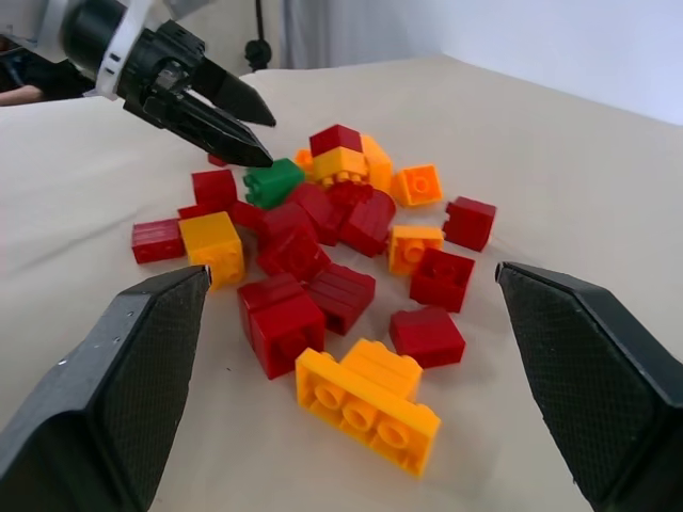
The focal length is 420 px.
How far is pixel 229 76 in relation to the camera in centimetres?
33.3

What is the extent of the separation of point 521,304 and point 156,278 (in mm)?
78

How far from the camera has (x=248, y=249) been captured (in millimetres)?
281

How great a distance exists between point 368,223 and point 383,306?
0.064 metres

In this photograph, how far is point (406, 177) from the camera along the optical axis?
0.338 meters

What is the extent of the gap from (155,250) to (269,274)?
0.265ft

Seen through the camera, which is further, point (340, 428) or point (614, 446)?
point (340, 428)

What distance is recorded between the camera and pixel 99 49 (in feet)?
0.801

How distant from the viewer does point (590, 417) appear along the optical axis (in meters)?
0.069

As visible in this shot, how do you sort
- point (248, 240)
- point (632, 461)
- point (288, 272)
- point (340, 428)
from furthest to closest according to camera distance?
point (248, 240) > point (288, 272) > point (340, 428) > point (632, 461)

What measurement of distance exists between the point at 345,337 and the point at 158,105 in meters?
0.179

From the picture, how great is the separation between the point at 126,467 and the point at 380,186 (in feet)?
1.001

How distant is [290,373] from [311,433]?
34mm

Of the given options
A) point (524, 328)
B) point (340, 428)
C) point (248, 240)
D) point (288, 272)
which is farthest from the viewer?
point (248, 240)

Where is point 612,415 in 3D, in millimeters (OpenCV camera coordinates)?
(43, 25, 64)

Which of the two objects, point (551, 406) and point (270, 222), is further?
point (270, 222)

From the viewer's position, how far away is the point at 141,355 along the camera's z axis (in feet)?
0.220

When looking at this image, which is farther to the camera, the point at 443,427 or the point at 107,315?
the point at 443,427

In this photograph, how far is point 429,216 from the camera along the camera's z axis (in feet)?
1.091

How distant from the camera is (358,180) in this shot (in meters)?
0.324

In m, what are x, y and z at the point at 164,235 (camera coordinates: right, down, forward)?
(-0.110, -0.012, 0.273)

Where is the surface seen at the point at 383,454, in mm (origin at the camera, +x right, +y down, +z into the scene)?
(20, 84, 173)

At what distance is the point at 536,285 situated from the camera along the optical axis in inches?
3.37
